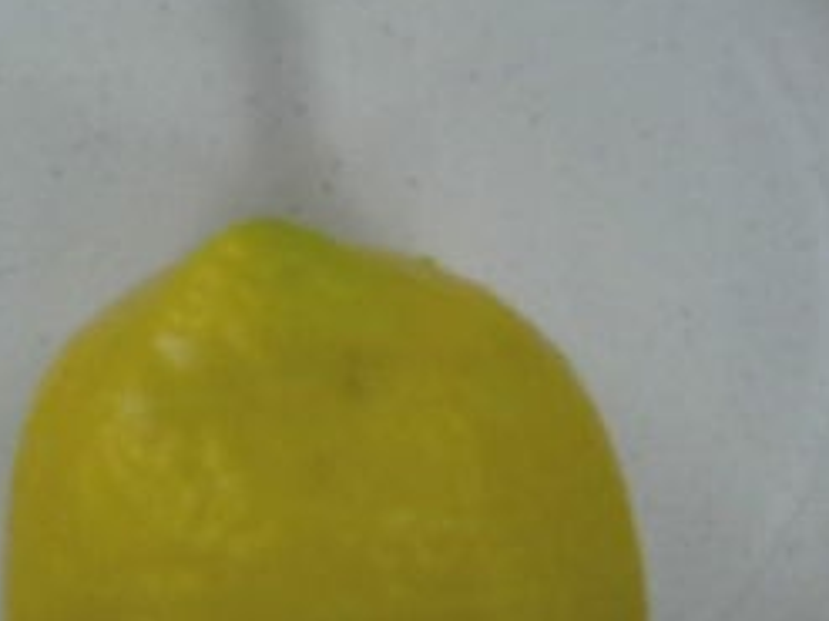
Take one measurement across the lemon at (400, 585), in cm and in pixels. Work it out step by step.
Actual span: about 6.3 cm
Edge pixels: (8, 585), (642, 585)
Span in pixels = 642 - 8 = 634 px
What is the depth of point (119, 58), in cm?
17.7
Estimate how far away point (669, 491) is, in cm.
19.1
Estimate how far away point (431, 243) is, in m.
0.183
